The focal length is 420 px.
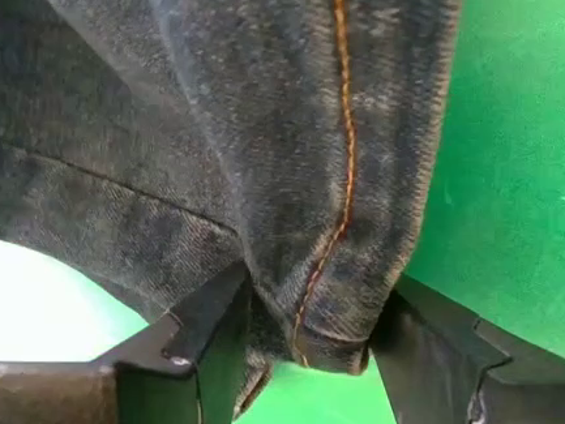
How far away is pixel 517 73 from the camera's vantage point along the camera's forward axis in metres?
0.083

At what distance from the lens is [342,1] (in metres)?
0.066

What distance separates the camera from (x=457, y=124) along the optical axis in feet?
0.290

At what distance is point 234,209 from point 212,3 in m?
0.045

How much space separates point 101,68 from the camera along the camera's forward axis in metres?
0.106

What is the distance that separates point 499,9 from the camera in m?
0.082

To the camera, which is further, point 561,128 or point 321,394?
point 321,394

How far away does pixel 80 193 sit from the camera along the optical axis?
11.5 cm

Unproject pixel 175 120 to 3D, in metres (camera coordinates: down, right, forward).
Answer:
(-0.023, -0.027, 0.103)

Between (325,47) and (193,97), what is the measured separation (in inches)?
1.12

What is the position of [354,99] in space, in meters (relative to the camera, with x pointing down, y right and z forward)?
(-0.019, 0.012, 0.073)

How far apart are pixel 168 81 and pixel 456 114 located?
0.205ft

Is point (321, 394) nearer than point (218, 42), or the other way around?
point (218, 42)

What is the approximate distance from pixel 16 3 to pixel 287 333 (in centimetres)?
10.9

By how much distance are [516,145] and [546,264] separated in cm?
2.5

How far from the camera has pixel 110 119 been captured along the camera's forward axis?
10.9 centimetres

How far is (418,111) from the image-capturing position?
7.1 cm

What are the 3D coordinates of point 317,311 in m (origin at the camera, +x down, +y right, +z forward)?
(0.020, 0.007, 0.087)

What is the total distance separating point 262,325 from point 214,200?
0.107ft

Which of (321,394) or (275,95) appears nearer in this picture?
(275,95)

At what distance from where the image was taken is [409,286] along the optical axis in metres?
0.088
